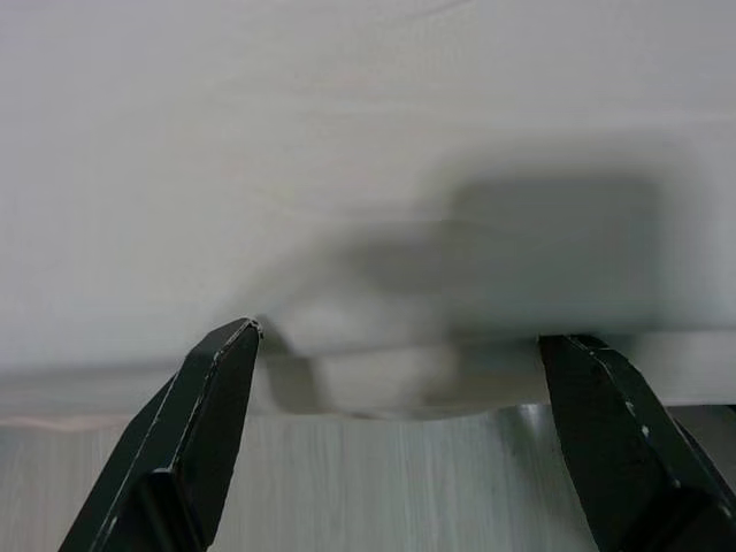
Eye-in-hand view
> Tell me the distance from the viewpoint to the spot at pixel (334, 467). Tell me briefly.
Maybe 60.6 cm.
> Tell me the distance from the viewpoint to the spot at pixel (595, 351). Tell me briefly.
Maybe 8.8 cm.
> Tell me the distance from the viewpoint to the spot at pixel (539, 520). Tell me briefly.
Maybe 50.9 cm.
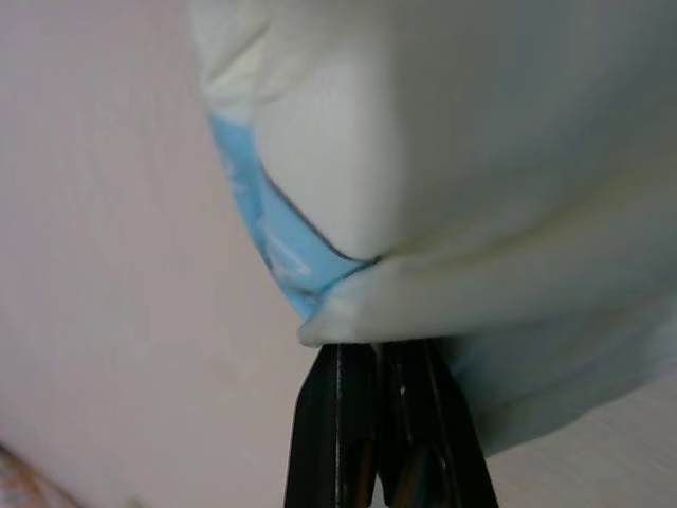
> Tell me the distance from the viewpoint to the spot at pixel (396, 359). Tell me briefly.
Maybe 7.5 cm.
